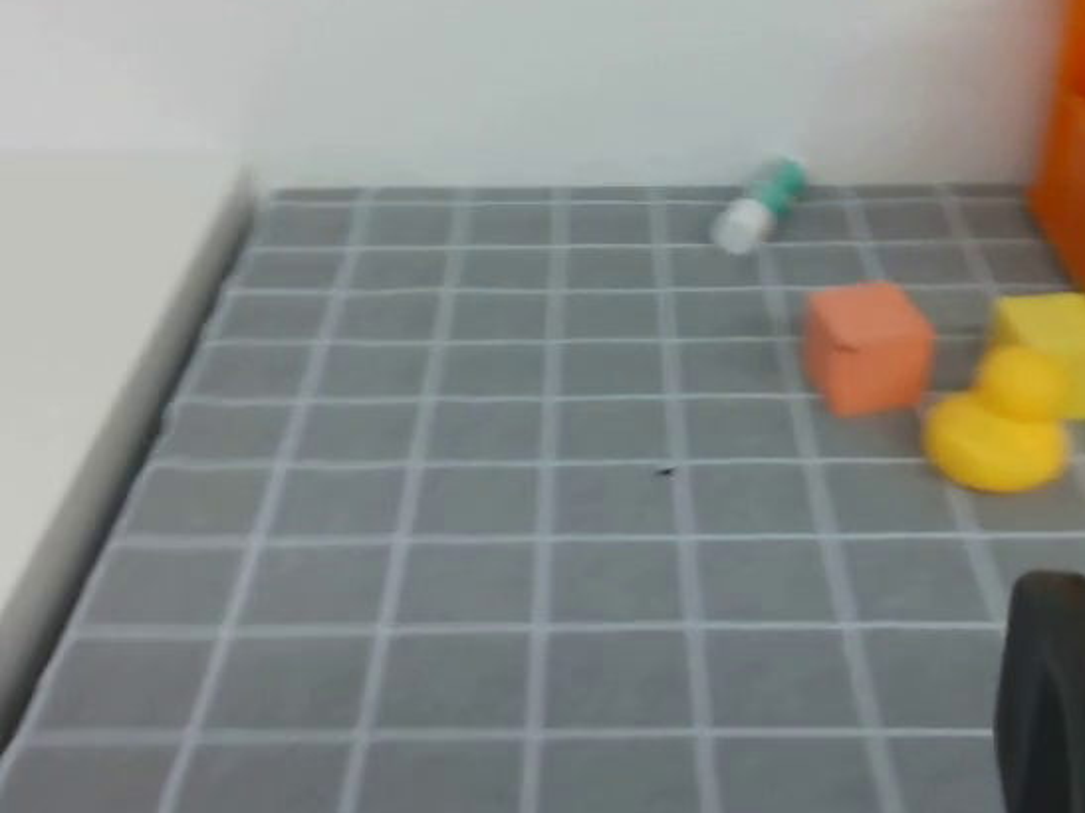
Q1. What's the actual width across the yellow duck?
A1. 0.045 m.

Q2. Estimate the distance from the camera to the yellow duck.
A2. 0.429 m.

